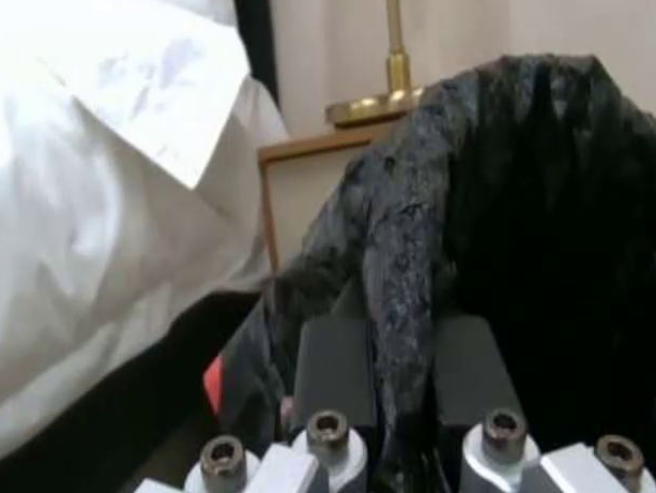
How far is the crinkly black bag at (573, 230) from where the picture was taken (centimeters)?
Roughly 18.6 cm
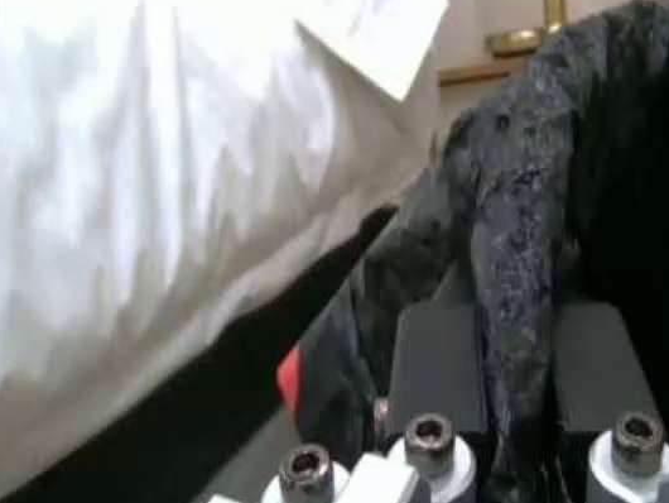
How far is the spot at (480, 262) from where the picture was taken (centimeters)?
Roughly 12.3 cm
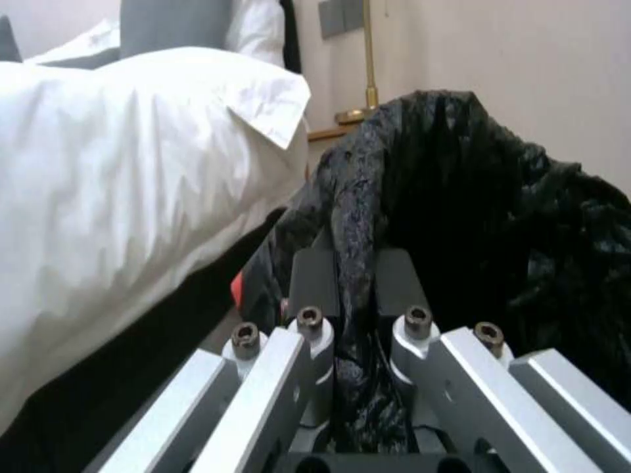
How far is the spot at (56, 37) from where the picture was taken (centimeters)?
Roughly 140.3 cm
